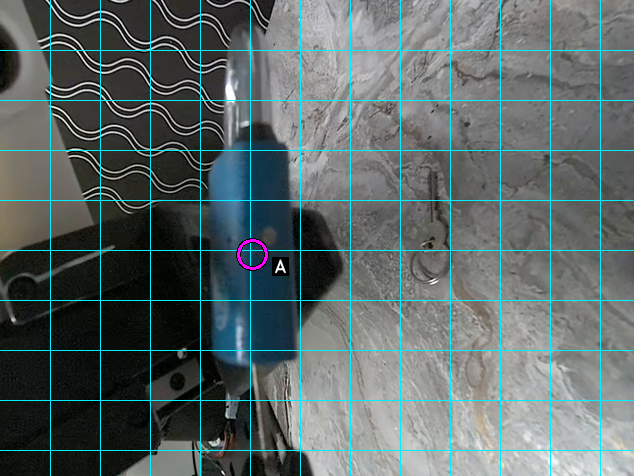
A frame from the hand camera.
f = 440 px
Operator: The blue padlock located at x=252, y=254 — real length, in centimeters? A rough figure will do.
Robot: 6 cm
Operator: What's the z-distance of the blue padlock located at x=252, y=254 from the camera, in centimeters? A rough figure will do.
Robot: 7 cm
